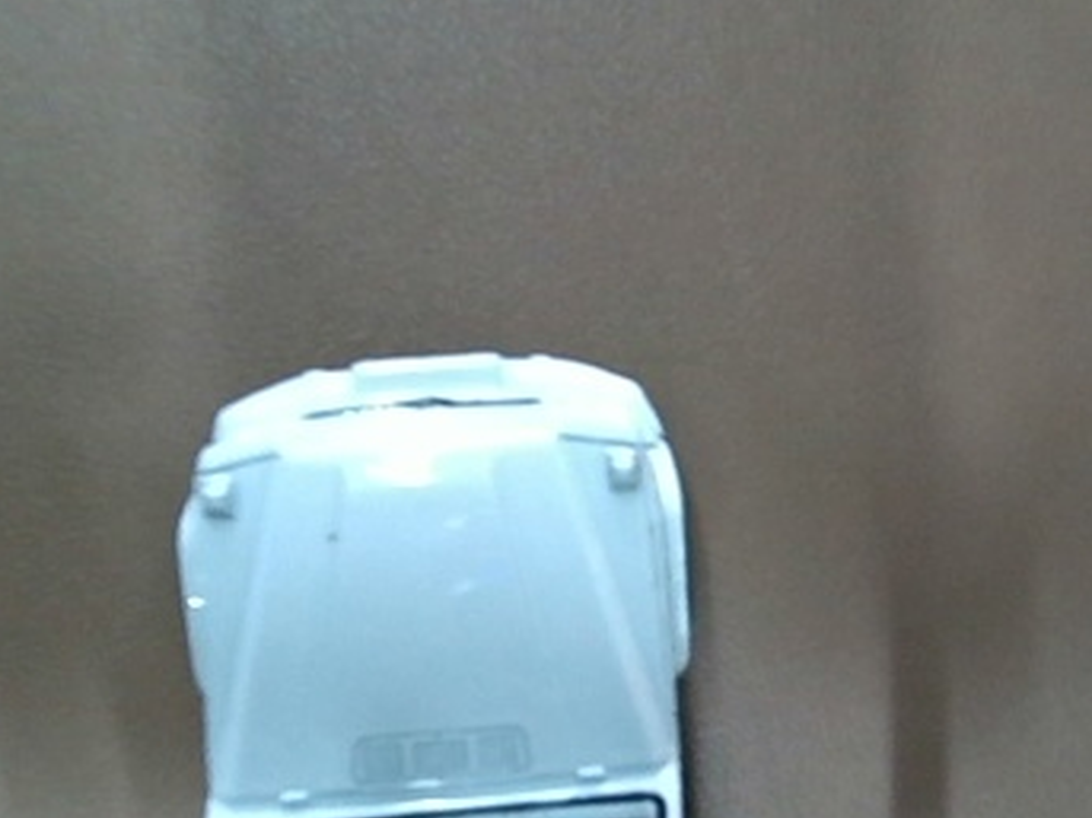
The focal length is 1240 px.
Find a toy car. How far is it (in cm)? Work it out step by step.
Pixel: (434, 545)
Opposite edges: (211, 773), (682, 785)
Span in the image = √((682 - 211)² + (785 - 773)²) = 471 px
Real span ≈ 5.0 cm
Distance = focal length · real span / span in the image = 1240 · 5.0 / 471 = 13.2 cm
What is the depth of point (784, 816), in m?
0.163
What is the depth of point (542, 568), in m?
0.130
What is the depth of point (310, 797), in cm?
13.1
